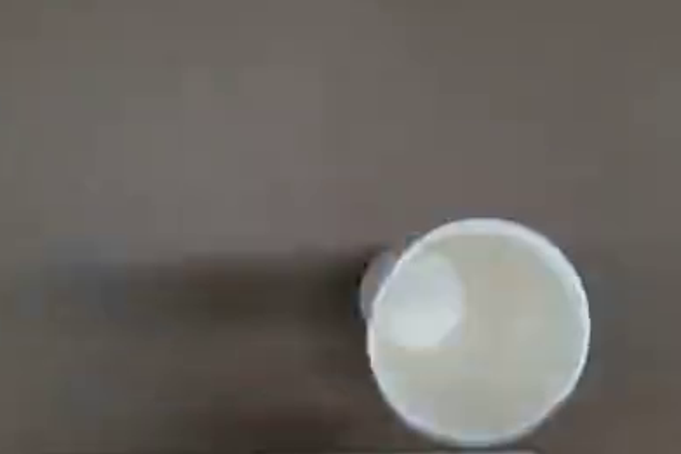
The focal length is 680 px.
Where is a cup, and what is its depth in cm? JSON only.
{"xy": [474, 310], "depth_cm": 31.6}
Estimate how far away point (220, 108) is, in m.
0.312
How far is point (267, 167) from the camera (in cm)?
31.8
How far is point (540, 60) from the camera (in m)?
0.325
